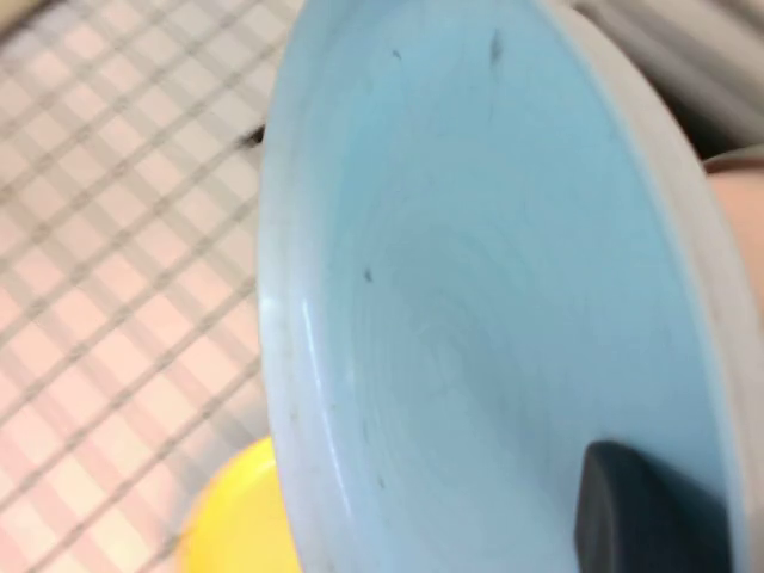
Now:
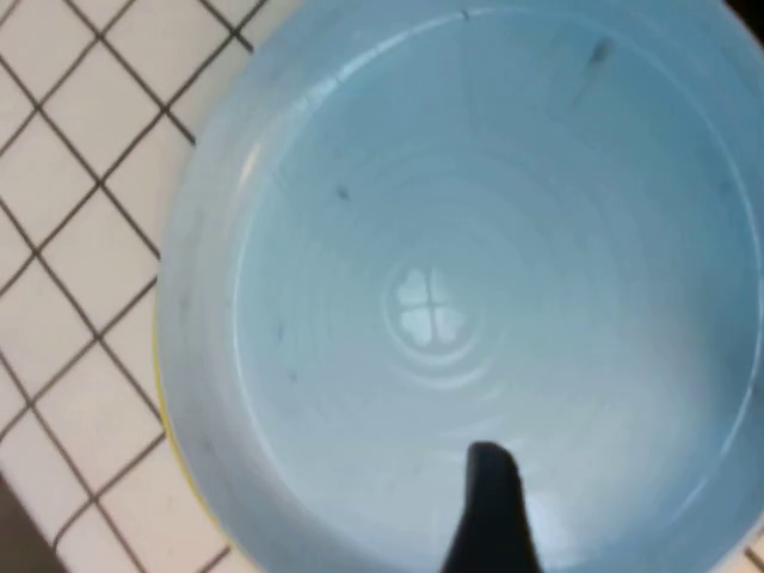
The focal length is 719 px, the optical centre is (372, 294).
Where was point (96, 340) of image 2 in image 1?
out of view
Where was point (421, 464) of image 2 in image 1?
out of view
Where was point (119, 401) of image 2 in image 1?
out of view
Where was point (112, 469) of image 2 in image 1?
out of view
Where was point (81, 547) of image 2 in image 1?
out of view
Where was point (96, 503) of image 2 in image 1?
out of view
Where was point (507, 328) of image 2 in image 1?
out of view
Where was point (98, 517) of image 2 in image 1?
out of view
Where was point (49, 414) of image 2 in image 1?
out of view
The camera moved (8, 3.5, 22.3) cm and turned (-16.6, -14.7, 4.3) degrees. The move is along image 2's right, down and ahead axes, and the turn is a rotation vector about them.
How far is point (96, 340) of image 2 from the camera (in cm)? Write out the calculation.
In image 1: out of view, so can't triangulate
Depth by eye ≈ 31.5 cm
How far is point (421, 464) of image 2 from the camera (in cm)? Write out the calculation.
In image 1: out of view, so can't triangulate
Depth by eye ≈ 25.5 cm
